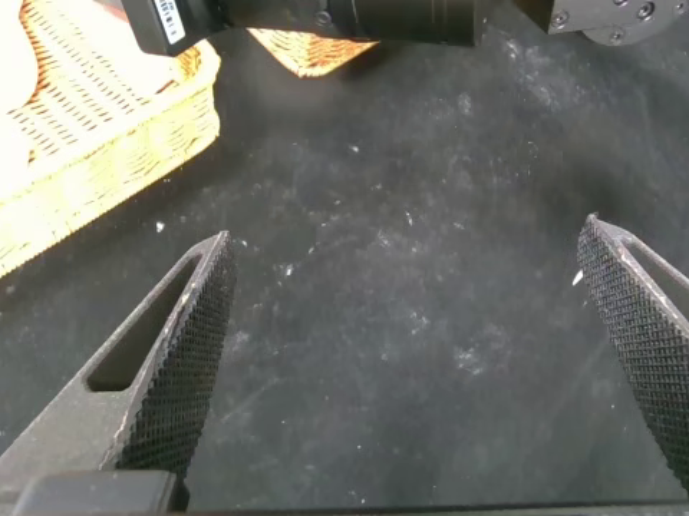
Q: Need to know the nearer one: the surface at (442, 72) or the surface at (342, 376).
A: surface at (342, 376)
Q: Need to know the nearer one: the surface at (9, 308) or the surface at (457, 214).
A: surface at (9, 308)
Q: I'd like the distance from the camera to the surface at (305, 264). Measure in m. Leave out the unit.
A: 0.330
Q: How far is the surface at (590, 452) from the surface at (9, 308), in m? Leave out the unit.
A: 0.383
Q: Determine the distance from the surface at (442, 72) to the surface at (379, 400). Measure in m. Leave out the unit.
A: 0.306
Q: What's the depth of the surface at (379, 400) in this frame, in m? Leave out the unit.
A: 0.300
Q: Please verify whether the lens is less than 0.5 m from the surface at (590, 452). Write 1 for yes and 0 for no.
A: 1
